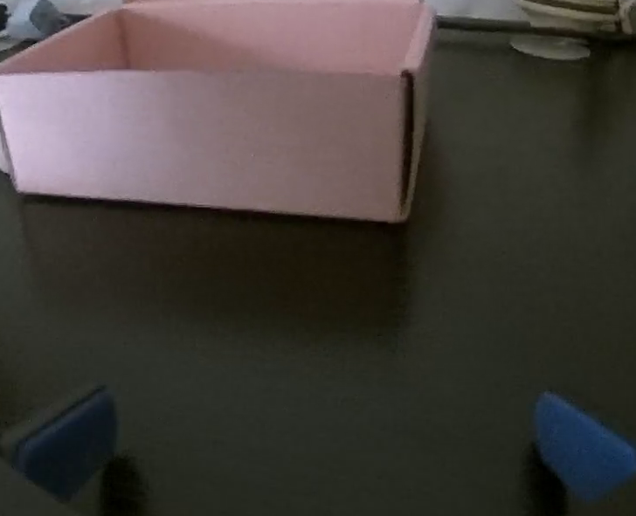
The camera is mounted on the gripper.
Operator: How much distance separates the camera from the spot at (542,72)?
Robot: 0.381 metres
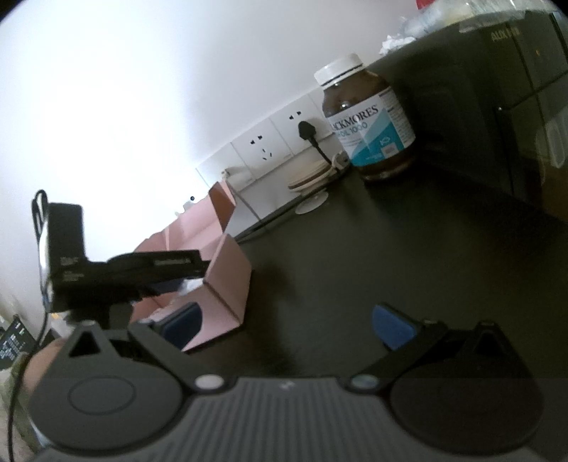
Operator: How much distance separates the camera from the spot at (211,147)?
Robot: 0.464 metres
